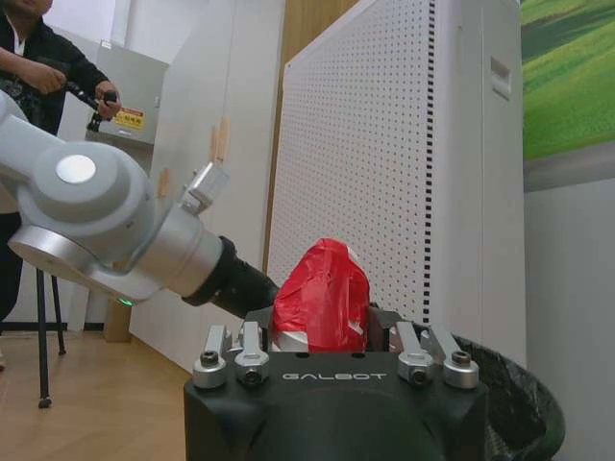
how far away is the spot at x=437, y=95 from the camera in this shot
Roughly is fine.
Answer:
64 cm
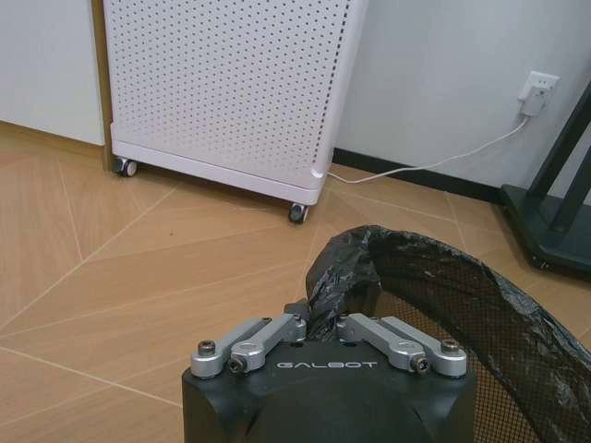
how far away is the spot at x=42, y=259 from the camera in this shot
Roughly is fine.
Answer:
67 cm
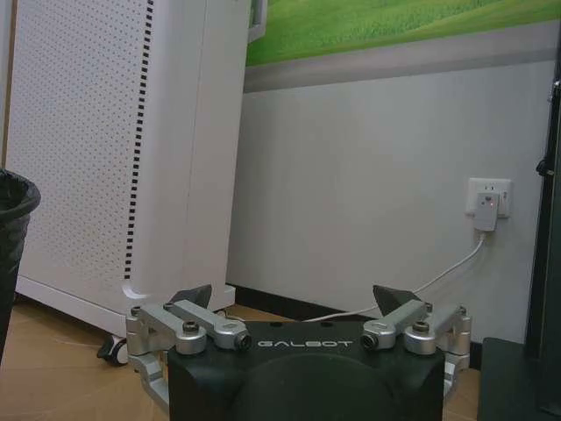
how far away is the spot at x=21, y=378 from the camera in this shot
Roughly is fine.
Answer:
58 cm
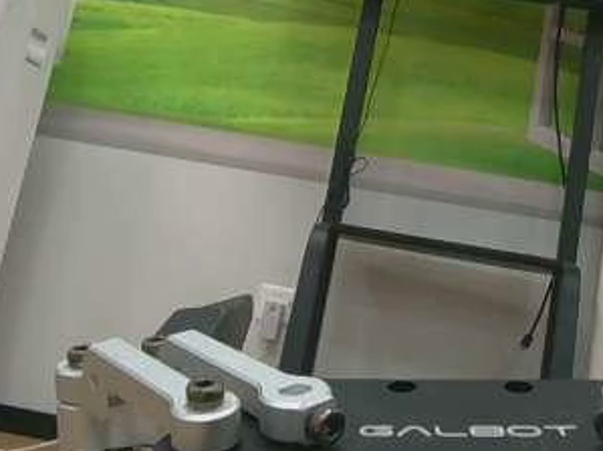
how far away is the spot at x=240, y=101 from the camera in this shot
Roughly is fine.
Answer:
194 cm
